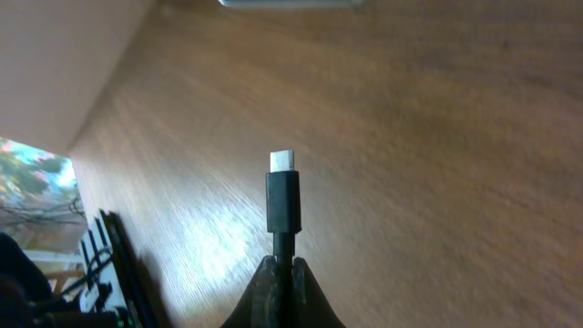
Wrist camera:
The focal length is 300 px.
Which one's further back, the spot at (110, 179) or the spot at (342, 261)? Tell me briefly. The spot at (110, 179), by depth.
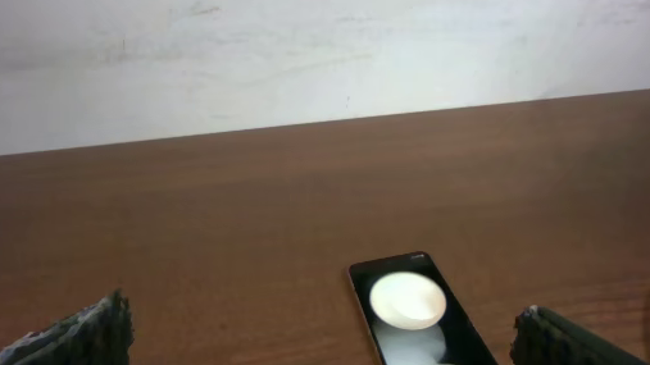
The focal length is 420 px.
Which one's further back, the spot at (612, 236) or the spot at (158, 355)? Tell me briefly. The spot at (612, 236), by depth.
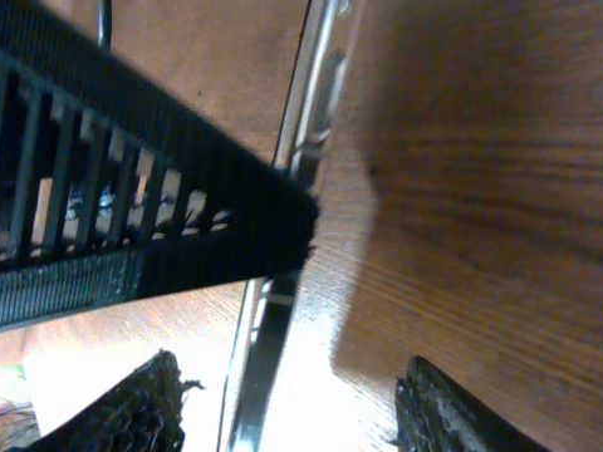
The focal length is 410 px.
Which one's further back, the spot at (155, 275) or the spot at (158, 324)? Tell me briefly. The spot at (158, 324), by depth.
